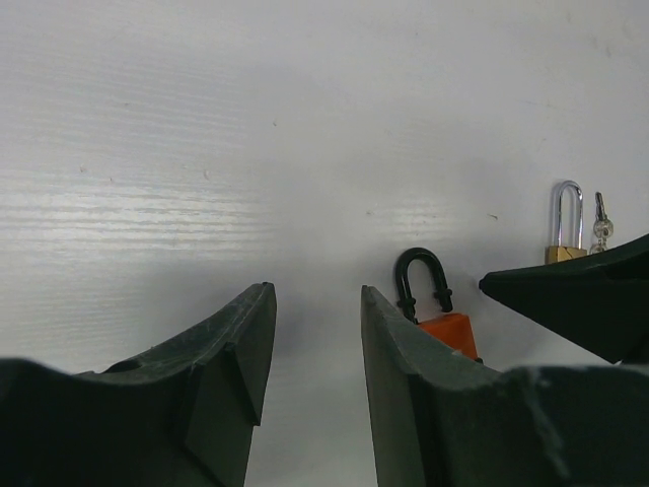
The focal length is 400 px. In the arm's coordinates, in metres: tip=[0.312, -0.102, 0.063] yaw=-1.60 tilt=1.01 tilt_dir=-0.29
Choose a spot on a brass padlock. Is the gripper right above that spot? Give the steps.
Brass padlock: at (560, 253)
Going straight down, the gripper lands at: (278, 286)
Error right in the picture ~ 0.193 m
Error up in the picture ~ 0.022 m
Picture right, in the arm's axes = (cos(yaw), sin(yaw)) = (cos(-1.60), sin(-1.60)) = (-0.029, -1.000)
Picture up, in the arm's axes = (-sin(yaw), cos(yaw)) = (1.000, -0.029)
Move = error right * picture right + error up * picture up = 0.193 * (-0.029, -1.000) + 0.022 * (1.000, -0.029) = (0.016, -0.194) m
Goal = tip + move = (0.312, -0.102) + (0.016, -0.194) = (0.328, -0.296) m
Distance to move = sqrt(0.016**2 + (-0.194)**2) = 0.195 m
Lined up (within 0.02 m)? 0.195 >= 0.02, so no
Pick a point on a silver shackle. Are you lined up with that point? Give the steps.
Silver shackle: at (569, 185)
Going straight down, the gripper lands at: (278, 286)
Error right in the picture ~ 0.213 m
Error up in the picture ~ 0.071 m
Picture right, in the arm's axes = (cos(yaw), sin(yaw)) = (cos(-1.60), sin(-1.60)) = (-0.029, -1.000)
Picture up, in the arm's axes = (-sin(yaw), cos(yaw)) = (1.000, -0.029)
Move = error right * picture right + error up * picture up = 0.213 * (-0.029, -1.000) + 0.071 * (1.000, -0.029) = (0.065, -0.215) m
Goal = tip + move = (0.312, -0.102) + (0.065, -0.215) = (0.377, -0.317) m
Distance to move = sqrt(0.065**2 + (-0.215)**2) = 0.225 m
Lined up (within 0.02 m)? 0.225 >= 0.02, so no
